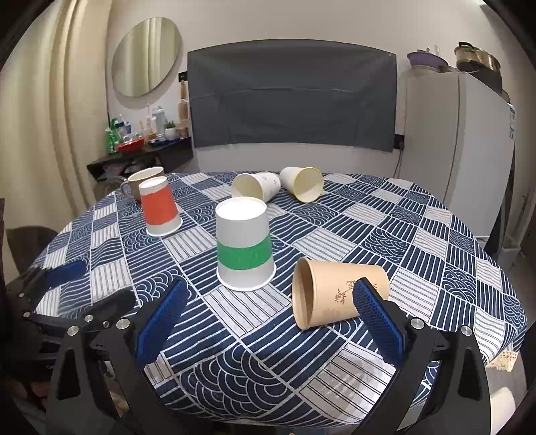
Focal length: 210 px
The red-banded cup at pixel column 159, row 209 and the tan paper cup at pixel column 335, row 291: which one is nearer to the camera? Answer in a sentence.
Measured from the camera, the closer of the red-banded cup at pixel column 159, row 209 and the tan paper cup at pixel column 335, row 291 is the tan paper cup.
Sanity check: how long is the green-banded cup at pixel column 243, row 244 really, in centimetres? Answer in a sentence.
A ruler laid along the green-banded cup at pixel column 243, row 244 would read about 10.9cm.
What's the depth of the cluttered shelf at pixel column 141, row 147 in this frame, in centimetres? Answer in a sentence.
The camera sees the cluttered shelf at pixel column 141, row 147 at a depth of 92.9cm.
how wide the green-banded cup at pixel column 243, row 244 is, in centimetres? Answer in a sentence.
The real-world width of the green-banded cup at pixel column 243, row 244 is close to 5.9cm.
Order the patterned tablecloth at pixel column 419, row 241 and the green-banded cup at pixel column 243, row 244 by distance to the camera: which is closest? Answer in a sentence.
Of the green-banded cup at pixel column 243, row 244 and the patterned tablecloth at pixel column 419, row 241, the one nearer the lens is the green-banded cup.
